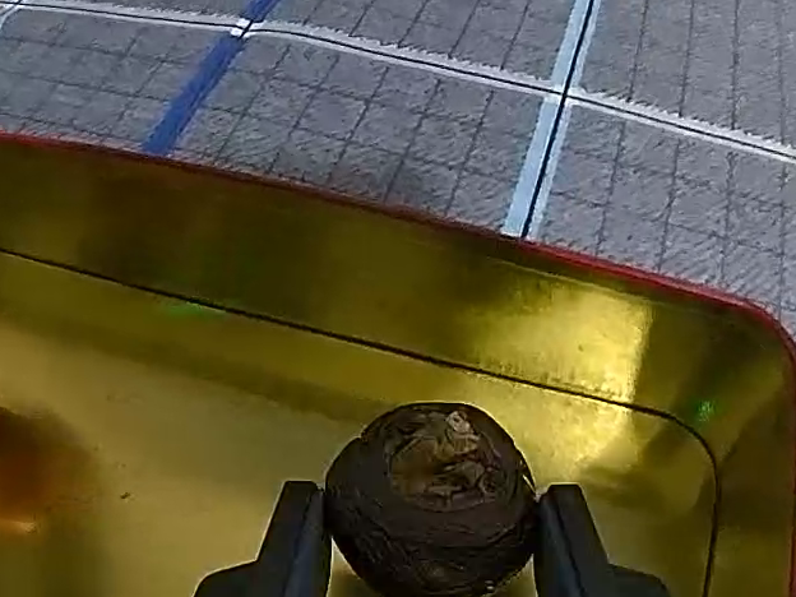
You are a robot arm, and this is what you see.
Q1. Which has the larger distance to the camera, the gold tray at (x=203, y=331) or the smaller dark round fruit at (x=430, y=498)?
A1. gold tray

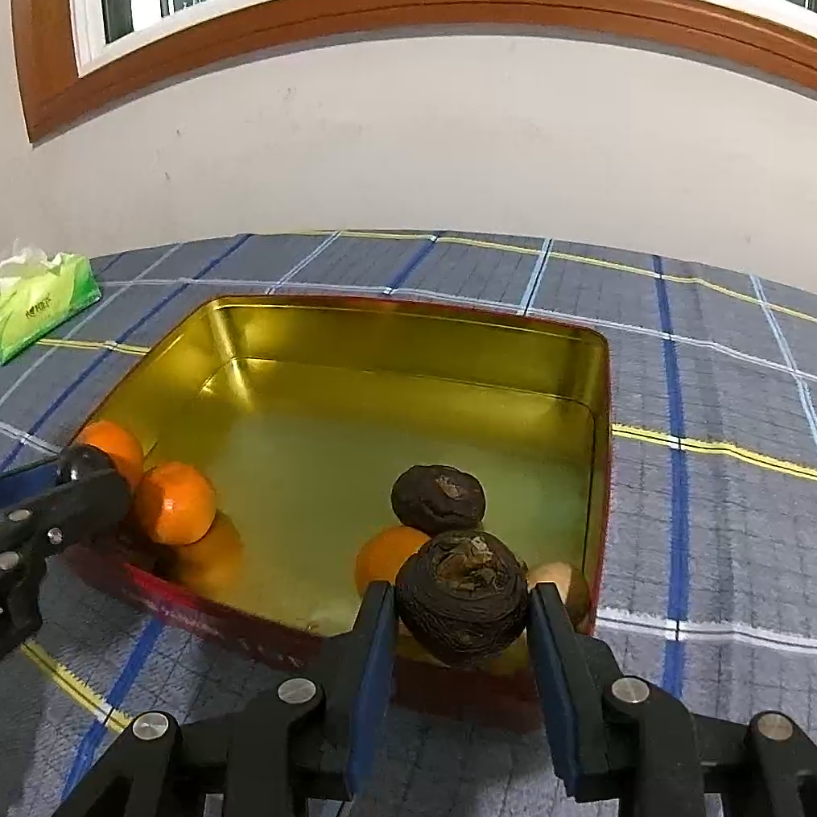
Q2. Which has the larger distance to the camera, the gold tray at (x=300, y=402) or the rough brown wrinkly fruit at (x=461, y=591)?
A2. gold tray

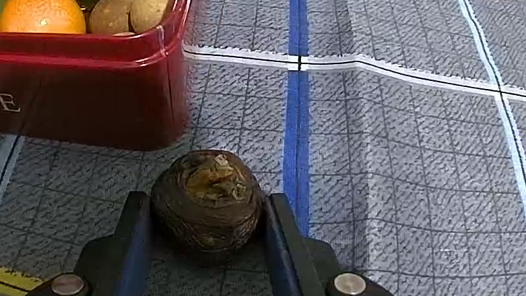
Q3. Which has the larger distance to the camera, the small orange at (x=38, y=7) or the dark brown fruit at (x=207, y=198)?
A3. small orange

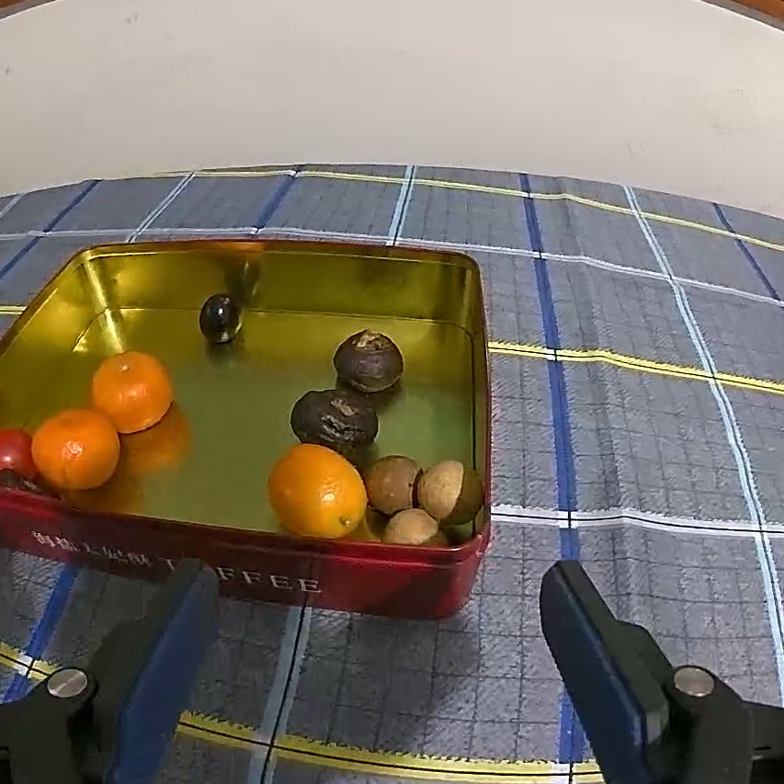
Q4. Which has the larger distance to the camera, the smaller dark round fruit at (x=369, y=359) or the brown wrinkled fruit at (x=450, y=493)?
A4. smaller dark round fruit

